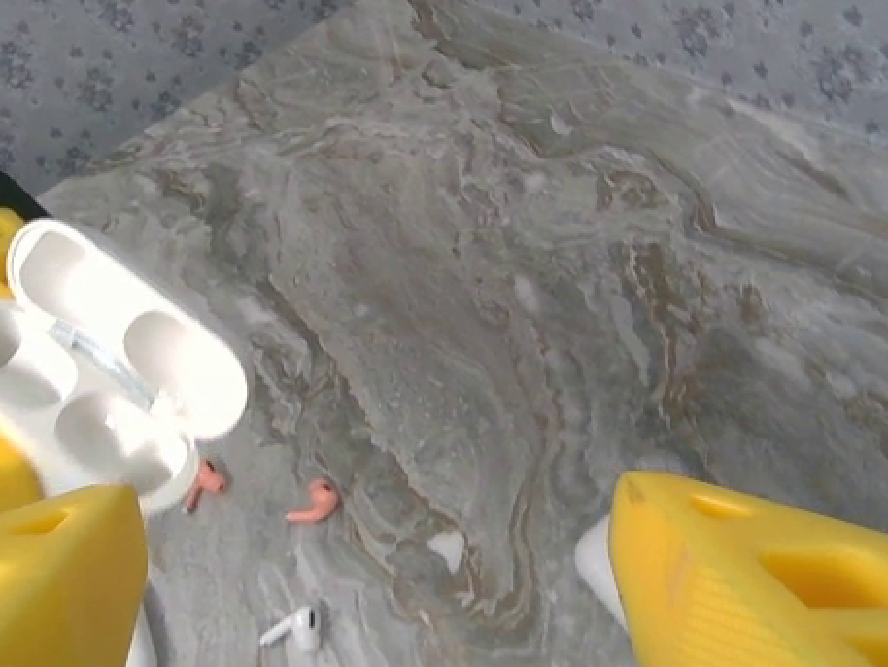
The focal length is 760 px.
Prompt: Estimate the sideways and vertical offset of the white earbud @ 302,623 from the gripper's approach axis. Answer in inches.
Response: Left by 1.3in; down by 10.6in.

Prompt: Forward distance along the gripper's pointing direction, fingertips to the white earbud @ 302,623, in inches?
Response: 7.4in.

